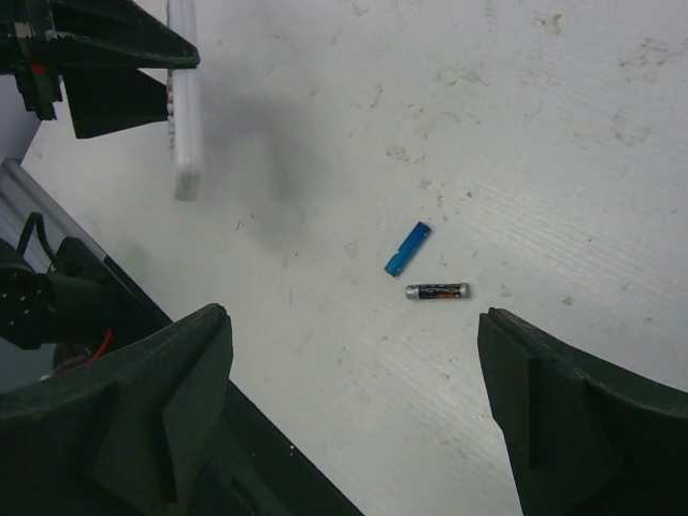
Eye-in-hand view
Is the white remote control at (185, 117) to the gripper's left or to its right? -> left
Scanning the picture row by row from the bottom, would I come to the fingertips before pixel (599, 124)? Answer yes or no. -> Yes.
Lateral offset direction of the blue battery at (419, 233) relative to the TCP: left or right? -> right
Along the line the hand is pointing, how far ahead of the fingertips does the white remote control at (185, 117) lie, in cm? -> 16
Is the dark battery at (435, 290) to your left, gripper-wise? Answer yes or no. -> No.
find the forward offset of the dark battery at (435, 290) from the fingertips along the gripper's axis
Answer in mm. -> 100
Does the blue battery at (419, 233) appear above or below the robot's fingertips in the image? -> Above.
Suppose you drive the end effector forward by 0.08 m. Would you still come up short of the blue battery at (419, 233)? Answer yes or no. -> Yes.
